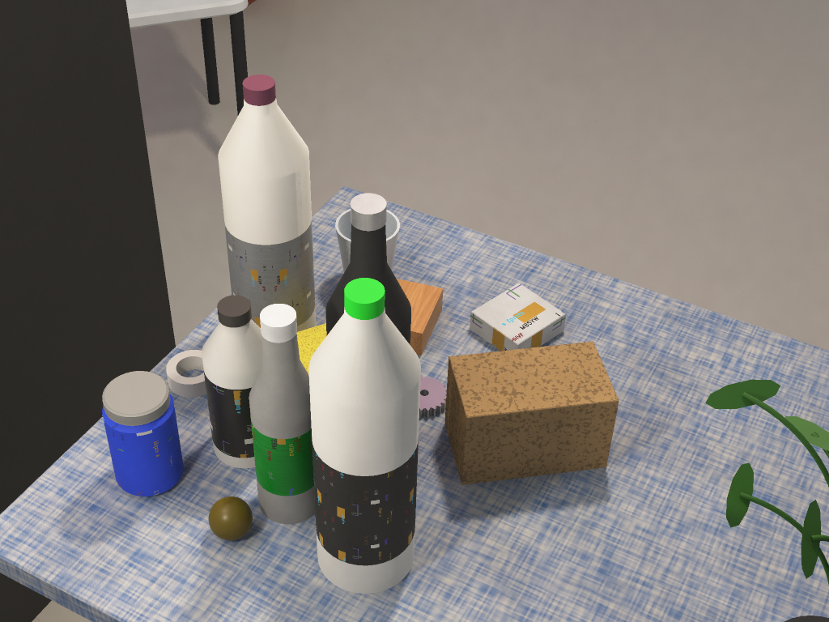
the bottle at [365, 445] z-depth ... 0.933 m
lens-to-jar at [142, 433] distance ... 1.075 m
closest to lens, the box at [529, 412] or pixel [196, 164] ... the box at [529, 412]
